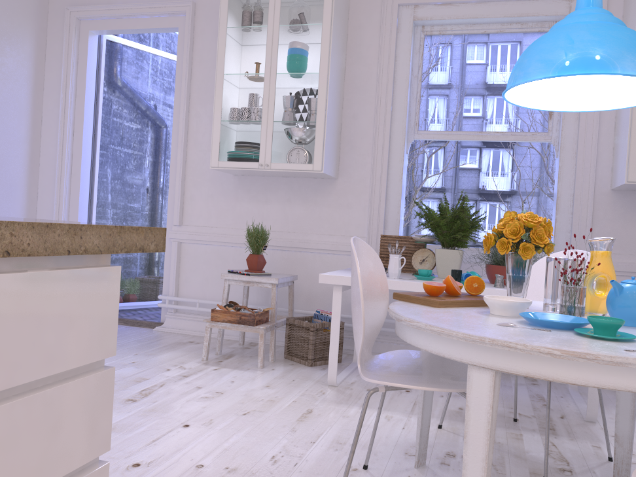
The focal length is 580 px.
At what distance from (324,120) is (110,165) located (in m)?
2.31

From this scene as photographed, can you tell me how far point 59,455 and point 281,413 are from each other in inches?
76.0

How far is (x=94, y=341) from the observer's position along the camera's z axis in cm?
89

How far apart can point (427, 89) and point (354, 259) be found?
9.13 ft

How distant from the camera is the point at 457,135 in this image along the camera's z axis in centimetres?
408

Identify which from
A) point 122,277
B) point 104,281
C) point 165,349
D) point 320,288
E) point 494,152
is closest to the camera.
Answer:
point 104,281

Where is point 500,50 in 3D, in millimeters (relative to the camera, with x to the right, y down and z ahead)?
(1264, -1307, 4013)

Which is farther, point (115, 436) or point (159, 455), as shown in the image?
point (115, 436)

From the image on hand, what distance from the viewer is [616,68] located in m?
1.85

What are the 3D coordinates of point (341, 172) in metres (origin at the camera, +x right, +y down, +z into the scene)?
(0.17, -0.48, 4.17)

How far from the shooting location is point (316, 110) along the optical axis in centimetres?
381

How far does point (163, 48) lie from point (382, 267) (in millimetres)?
5051

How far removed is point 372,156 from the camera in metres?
4.09

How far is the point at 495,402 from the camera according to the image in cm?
139

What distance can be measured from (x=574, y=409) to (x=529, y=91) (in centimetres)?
172

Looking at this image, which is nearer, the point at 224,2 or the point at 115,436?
the point at 115,436

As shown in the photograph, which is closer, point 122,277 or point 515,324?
point 515,324

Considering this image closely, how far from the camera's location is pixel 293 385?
3.18 meters

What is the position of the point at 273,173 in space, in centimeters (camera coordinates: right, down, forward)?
(-31, -46, 406)

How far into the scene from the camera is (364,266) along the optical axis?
1.94 meters

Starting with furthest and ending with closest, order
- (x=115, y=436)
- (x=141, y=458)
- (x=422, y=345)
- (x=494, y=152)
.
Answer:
(x=494, y=152) → (x=115, y=436) → (x=141, y=458) → (x=422, y=345)

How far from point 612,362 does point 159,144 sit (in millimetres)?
4911

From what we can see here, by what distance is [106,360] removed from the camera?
3465 millimetres
